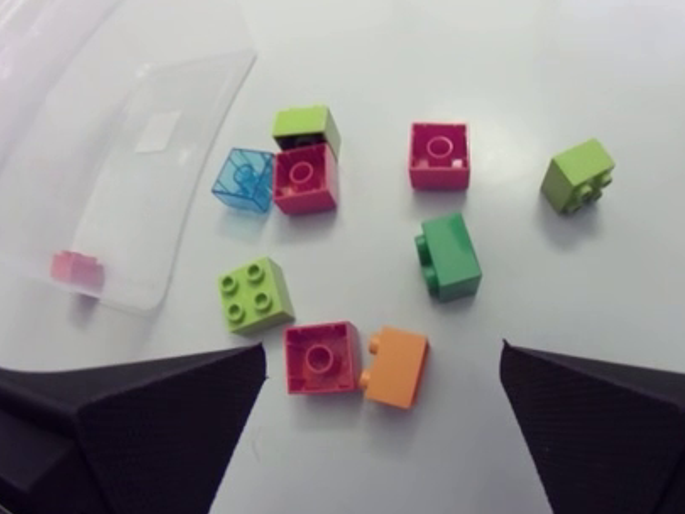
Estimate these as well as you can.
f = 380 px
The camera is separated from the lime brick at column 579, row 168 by 17.0 cm.
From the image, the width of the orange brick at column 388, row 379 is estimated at 2.0 cm.
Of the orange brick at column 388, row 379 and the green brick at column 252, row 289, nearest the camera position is the orange brick.
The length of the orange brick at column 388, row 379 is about 3.1 cm.
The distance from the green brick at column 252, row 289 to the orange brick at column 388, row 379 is 8.4 cm.
